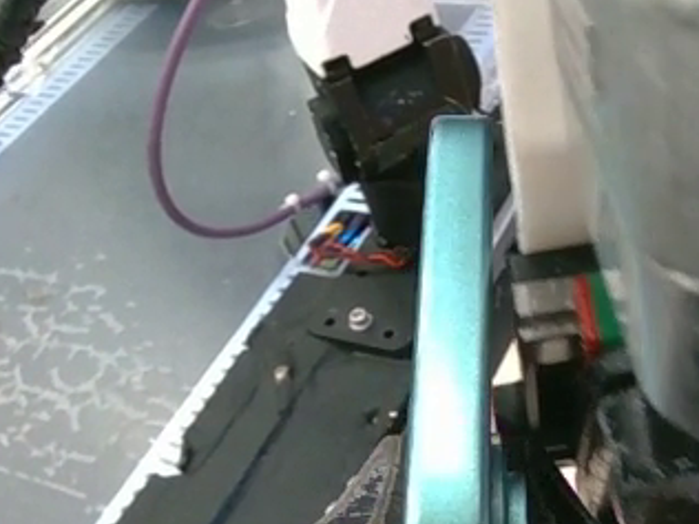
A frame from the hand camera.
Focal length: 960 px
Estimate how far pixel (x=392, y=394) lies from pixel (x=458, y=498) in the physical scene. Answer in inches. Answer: 17.0 inches
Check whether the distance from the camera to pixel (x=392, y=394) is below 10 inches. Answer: nope
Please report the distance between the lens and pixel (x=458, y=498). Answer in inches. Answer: 3.5 inches
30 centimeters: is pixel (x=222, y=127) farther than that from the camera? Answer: yep
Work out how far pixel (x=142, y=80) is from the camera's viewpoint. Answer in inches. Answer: 34.1 inches
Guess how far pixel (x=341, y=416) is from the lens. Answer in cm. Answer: 52.1 centimeters
